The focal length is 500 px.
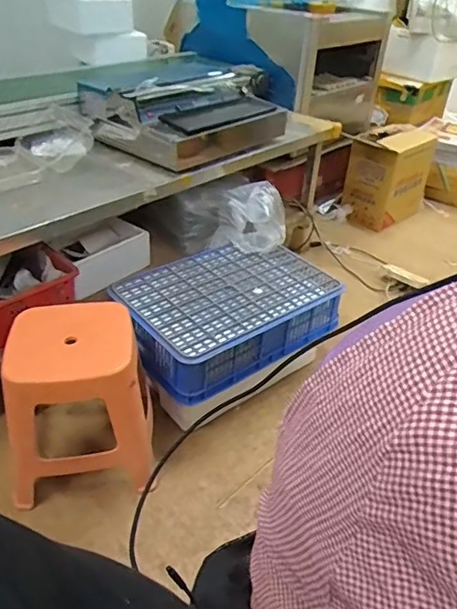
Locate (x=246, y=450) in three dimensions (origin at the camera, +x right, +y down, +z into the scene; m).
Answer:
(0.047, 0.374, 1.261)

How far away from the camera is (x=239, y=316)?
1.29 m

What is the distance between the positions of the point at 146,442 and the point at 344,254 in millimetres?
1367

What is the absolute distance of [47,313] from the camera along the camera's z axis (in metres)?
1.02

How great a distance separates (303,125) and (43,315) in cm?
113.9

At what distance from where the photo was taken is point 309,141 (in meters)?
1.82

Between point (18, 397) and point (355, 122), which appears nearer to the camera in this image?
point (18, 397)

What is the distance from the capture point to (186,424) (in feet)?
4.16

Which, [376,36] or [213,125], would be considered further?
[376,36]

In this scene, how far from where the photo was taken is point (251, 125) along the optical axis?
1580 mm

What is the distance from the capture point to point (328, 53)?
2.04 metres

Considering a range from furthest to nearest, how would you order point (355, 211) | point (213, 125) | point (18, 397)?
point (355, 211)
point (213, 125)
point (18, 397)

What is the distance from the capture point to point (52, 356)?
3.210ft

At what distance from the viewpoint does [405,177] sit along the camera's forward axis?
227.8 cm

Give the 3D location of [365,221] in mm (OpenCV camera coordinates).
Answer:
(647, -392, 2354)

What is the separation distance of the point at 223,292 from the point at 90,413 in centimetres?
46.4

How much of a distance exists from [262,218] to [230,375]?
55.1 cm

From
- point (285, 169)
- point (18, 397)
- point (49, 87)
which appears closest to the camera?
point (18, 397)

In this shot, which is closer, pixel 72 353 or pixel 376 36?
pixel 72 353

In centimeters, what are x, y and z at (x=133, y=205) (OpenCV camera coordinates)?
(-24.0, -25.0, 125.8)

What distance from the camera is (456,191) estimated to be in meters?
2.56

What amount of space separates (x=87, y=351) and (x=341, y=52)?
1742mm

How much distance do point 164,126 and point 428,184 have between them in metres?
1.69
